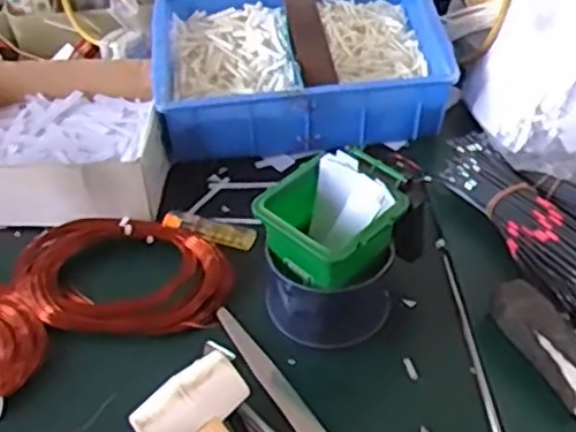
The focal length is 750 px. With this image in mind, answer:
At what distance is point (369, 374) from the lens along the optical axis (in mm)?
586

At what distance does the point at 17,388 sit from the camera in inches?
23.02

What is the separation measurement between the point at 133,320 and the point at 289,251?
0.516 feet

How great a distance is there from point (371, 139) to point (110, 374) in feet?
1.208

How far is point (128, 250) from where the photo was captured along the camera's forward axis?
68.5cm

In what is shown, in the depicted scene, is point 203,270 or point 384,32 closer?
point 203,270

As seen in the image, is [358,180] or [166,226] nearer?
[358,180]

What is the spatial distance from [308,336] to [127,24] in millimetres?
466

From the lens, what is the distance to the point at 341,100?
735 millimetres

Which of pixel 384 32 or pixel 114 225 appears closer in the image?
pixel 114 225

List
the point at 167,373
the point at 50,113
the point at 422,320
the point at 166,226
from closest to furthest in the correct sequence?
the point at 167,373 < the point at 422,320 < the point at 166,226 < the point at 50,113

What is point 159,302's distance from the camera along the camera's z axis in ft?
2.099

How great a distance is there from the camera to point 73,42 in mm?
872

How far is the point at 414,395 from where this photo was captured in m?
0.574

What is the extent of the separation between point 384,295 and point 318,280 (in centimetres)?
9.8

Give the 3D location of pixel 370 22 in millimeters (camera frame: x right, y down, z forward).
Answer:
(92, -216, 842)

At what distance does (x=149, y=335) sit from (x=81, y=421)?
10.9 cm

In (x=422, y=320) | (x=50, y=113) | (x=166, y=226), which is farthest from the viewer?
(x=50, y=113)

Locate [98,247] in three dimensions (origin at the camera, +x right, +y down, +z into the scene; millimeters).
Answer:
(-174, 29, 682)

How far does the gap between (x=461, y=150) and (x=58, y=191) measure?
0.375 metres

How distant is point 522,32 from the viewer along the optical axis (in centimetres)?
69.6

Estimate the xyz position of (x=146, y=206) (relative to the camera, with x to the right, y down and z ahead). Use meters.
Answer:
(-0.133, -0.009, 0.705)

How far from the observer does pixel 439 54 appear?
0.768 meters
